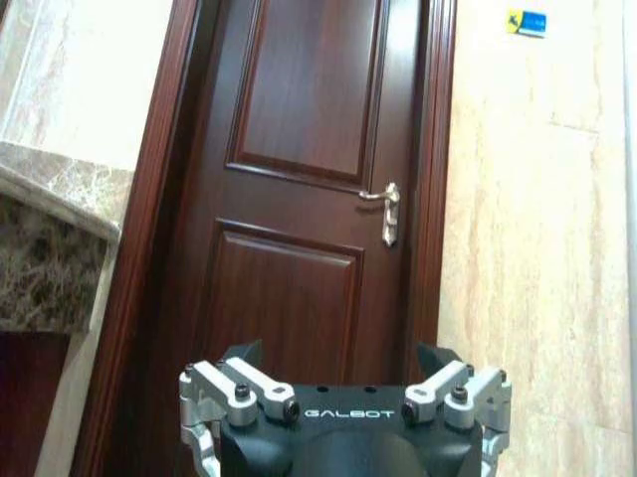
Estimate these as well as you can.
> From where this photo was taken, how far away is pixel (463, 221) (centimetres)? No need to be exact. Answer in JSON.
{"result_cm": 87}
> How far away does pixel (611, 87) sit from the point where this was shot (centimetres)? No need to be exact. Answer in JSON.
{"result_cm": 96}
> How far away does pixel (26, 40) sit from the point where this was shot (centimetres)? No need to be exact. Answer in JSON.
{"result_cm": 93}
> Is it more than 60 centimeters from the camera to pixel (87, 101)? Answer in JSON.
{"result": true}
